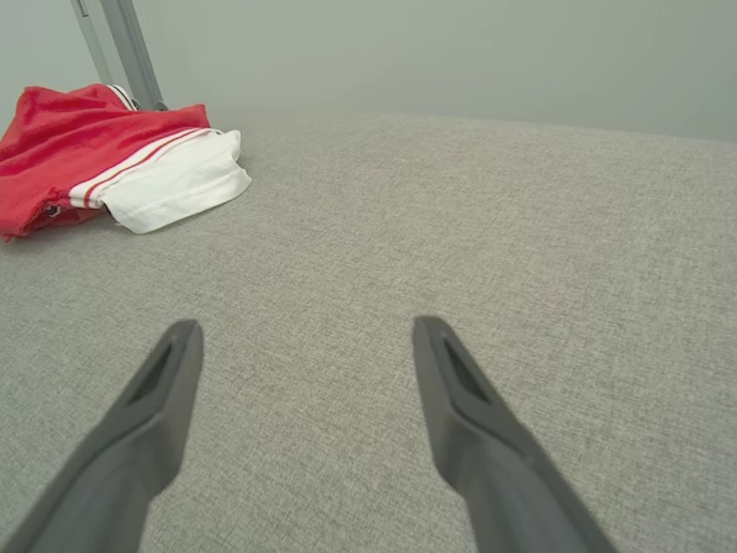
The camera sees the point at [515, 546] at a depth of 7.1 centimeters.
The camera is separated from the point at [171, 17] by 92.3 centimeters.
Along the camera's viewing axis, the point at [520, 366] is 23.2 centimeters out.
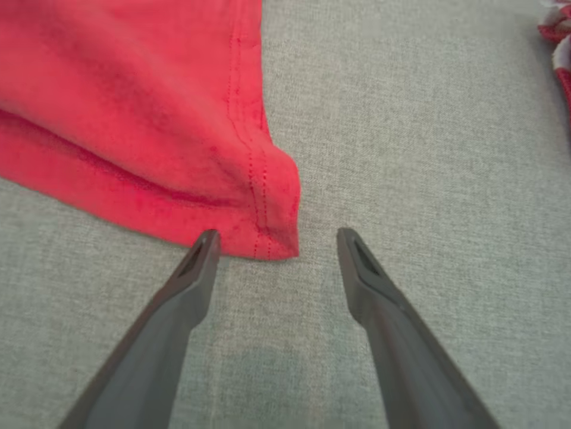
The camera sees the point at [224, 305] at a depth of 12.0 centimeters.
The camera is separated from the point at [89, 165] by 11.9 centimeters.
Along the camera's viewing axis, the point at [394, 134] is 15.8 centimeters out.
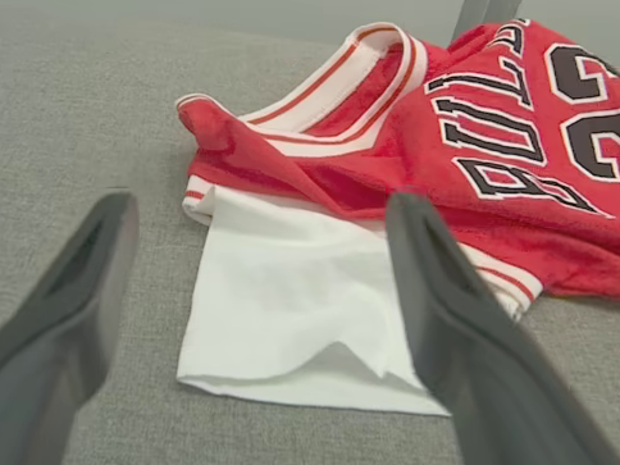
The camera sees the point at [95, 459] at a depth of 19.9 centimeters.
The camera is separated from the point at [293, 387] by 23.1 centimeters.
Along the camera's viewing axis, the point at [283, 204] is 28.2 centimeters out.
